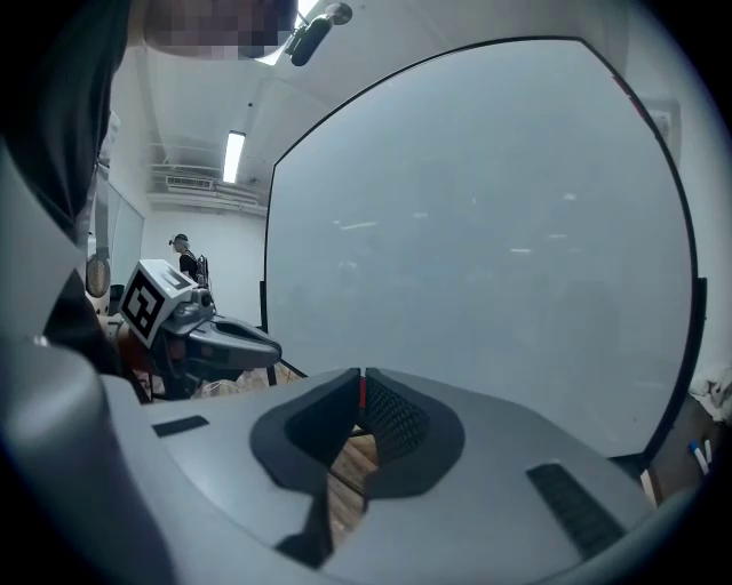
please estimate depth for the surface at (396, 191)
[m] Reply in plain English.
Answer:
The camera is 0.320 metres from the surface at (396, 191).
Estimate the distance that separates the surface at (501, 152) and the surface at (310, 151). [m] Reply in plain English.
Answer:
0.589 metres
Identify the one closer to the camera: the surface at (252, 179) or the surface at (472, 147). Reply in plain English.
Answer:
It's the surface at (472, 147).
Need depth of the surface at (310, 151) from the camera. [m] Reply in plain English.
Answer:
Close to 0.509 metres.
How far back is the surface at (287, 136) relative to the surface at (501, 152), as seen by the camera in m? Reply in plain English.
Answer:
By about 1.779 metres.
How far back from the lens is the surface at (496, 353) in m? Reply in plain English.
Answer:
0.220 metres.
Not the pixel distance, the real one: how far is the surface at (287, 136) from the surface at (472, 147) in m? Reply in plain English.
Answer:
About 3.017 metres apart.
